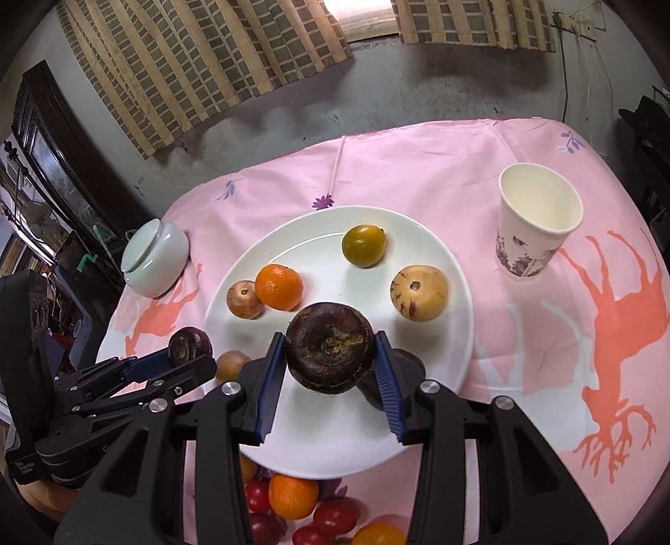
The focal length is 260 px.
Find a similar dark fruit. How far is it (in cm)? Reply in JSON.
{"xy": [329, 337], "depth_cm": 11.2}
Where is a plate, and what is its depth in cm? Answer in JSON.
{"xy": [322, 436], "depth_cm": 17.6}
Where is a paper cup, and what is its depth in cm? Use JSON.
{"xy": [540, 207], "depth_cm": 15.7}
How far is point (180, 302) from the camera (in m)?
0.332
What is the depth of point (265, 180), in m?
0.409
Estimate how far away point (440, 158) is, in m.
0.290
